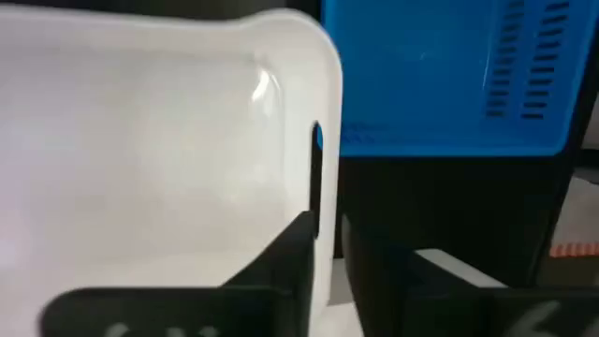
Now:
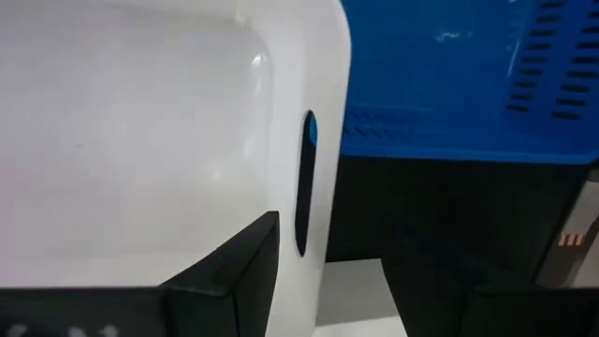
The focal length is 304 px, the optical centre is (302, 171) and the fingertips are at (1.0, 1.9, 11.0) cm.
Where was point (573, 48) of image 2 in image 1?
[532, 61]
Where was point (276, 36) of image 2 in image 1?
[285, 67]
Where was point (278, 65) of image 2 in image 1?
[288, 91]
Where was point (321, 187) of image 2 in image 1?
[327, 186]
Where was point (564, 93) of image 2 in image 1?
[530, 97]
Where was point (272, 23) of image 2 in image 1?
[281, 57]
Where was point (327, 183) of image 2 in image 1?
[331, 181]
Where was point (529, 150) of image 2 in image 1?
[501, 144]
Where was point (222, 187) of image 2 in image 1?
[248, 196]
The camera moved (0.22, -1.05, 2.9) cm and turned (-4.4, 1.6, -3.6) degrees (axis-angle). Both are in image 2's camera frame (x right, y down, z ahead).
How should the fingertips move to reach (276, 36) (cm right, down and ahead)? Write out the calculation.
Same point in image 1: (285, 67)
Lens distortion: small
With the camera's turn undone = (285, 67) rotated by (4.4, -1.6, 3.6) degrees = (283, 39)
Disparity in x = 283 − 276 = 7 px, too small to triangulate
Depth ≈ 13.8 cm
Right of the camera = (x − centre x) × depth ÷ focal length = (276 − 302) × 13.8 ÷ 304 = -1.2 cm
Down from the camera = (y − centre y) × depth ÷ focal length = (36 − 171) × 13.8 ÷ 304 = -6.1 cm
Offset = (right, down, depth) − fingertips = (-1.2, -6.1, 13.8) − (1.0, 1.9, 11.0) = (-2.2, -8.0, 2.8) cm
Between the fingers? no
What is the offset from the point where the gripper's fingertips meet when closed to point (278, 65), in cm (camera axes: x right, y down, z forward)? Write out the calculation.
Same point in image 1: (288, 91)
Lens distortion: small
With the camera's turn undone = (288, 91) rotated by (4.4, -1.6, 3.6) degrees = (285, 64)
Disparity in x = 285 − 278 = 7 px, too small to triangulate
Depth ≈ 14.2 cm
Right of the camera = (x − centre x) × depth ÷ focal length = (278 − 302) × 14.2 ÷ 304 = -1.1 cm
Down from the camera = (y − centre y) × depth ÷ focal length = (65 − 171) × 14.2 ÷ 304 = -5.0 cm
Offset = (right, down, depth) − fingertips = (-1.1, -5.0, 14.2) − (1.0, 1.9, 11.0) = (-2.1, -6.9, 3.2) cm
Between the fingers? no
